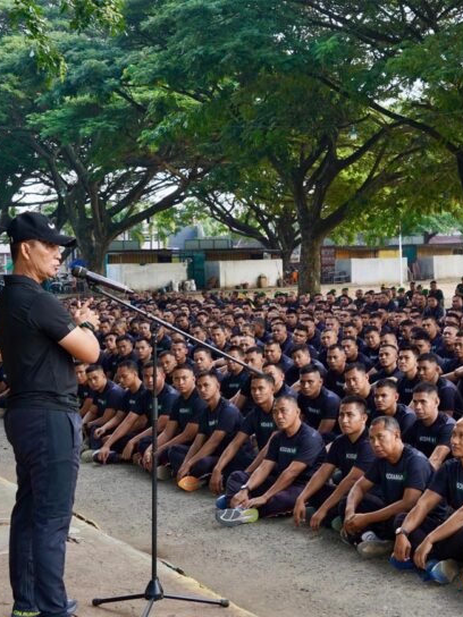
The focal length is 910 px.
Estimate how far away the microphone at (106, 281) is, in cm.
448.4
